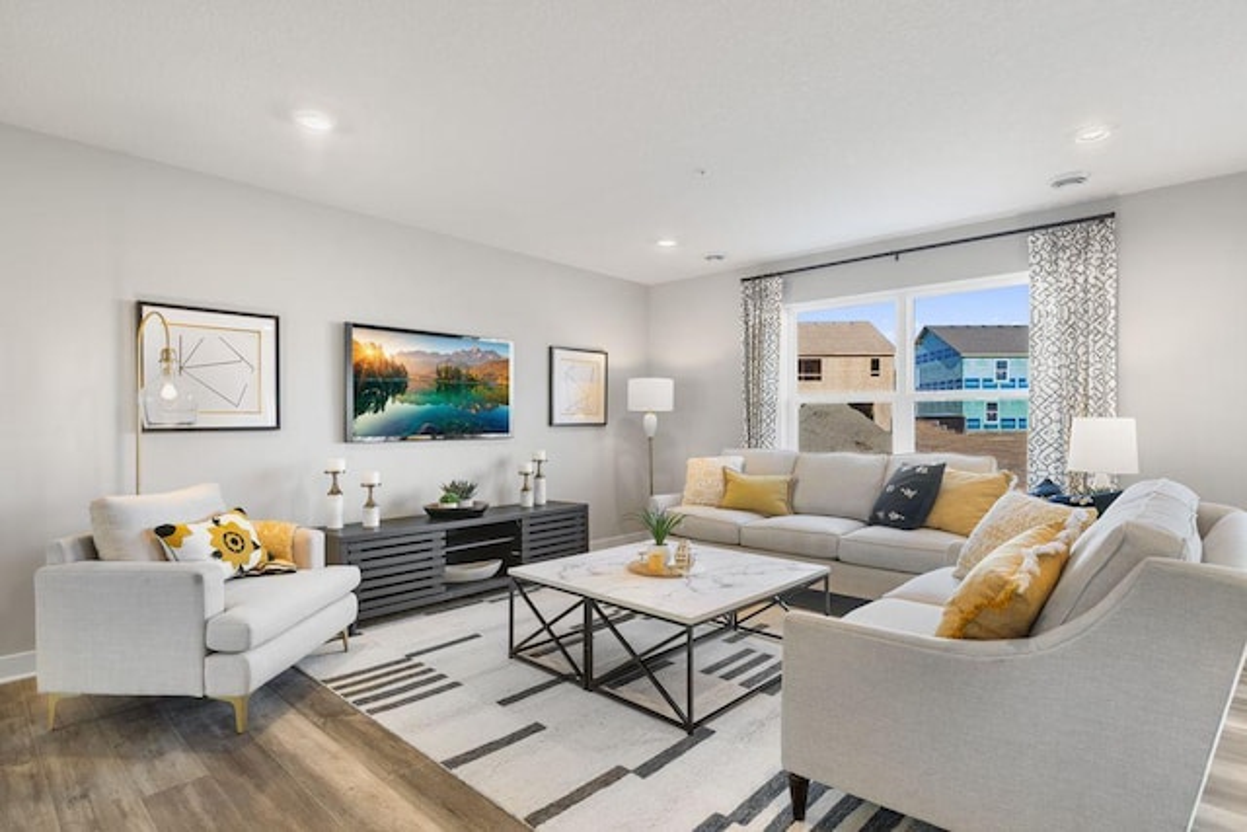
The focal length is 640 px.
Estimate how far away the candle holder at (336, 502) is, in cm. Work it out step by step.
Endpoints: (335, 468), (335, 530)
Actual size: about 36.0 cm
Size in pixels = 530 - 468 = 62 px
Depth = focal length * actual size / size in pixels = 640 * 36.0 / 62 = 371.6 cm
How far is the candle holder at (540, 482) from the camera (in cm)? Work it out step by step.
Endpoints: (539, 452), (540, 505)
Actual size: about 40.3 cm
Size in pixels = sqrt((540 - 539)^2 + (505 - 452)^2) = 53 px
Depth = focal length * actual size / size in pixels = 640 * 40.3 / 53 = 486.6 cm
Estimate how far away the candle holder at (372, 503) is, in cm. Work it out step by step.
Endpoints: (371, 483), (371, 529)
Actual size: about 27.5 cm
Size in pixels = 529 - 483 = 46 px
Depth = focal length * actual size / size in pixels = 640 * 27.5 / 46 = 382.6 cm
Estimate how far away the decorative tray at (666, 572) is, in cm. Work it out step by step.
Endpoints: (626, 566), (690, 575)
Actual size: about 29.4 cm
Size in pixels = sqrt((690 - 626)^2 + (575 - 566)^2) = 65 px
Depth = focal length * actual size / size in pixels = 640 * 29.4 / 65 = 289.5 cm
